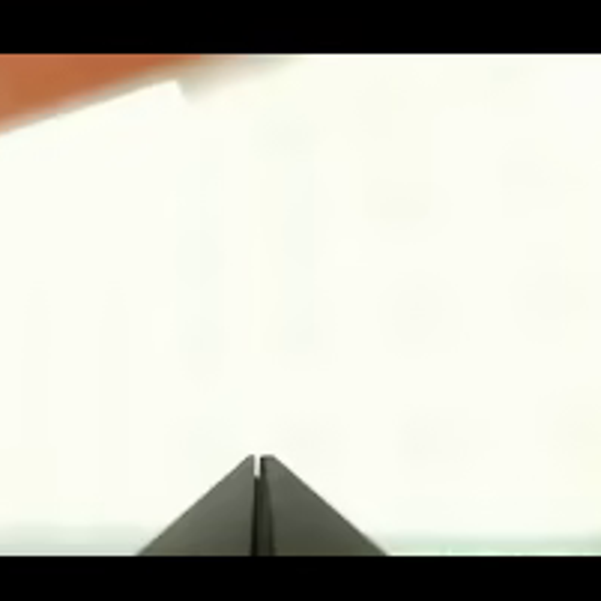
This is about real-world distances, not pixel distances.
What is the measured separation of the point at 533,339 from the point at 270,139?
0.238 meters

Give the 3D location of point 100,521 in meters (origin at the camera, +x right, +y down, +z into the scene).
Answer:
(-0.152, 0.168, 0.502)

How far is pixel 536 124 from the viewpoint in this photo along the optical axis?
43.2 cm

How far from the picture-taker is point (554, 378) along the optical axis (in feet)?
1.294

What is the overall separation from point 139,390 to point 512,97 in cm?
32.3

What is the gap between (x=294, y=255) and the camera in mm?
482

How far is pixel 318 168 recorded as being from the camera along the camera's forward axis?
49.1 cm

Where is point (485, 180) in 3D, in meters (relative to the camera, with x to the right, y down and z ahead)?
(0.114, -0.074, 0.440)

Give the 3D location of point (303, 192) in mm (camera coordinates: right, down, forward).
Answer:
(2, -76, 491)

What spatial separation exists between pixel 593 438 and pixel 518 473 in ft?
0.143

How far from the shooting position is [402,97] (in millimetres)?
477

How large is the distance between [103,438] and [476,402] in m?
0.278

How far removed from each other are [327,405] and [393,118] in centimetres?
19.8

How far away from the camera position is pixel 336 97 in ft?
1.637

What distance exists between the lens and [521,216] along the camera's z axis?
1.401 ft

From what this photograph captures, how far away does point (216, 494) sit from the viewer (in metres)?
0.158

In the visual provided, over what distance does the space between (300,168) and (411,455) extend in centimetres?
21.5

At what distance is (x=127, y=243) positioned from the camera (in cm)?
54.6
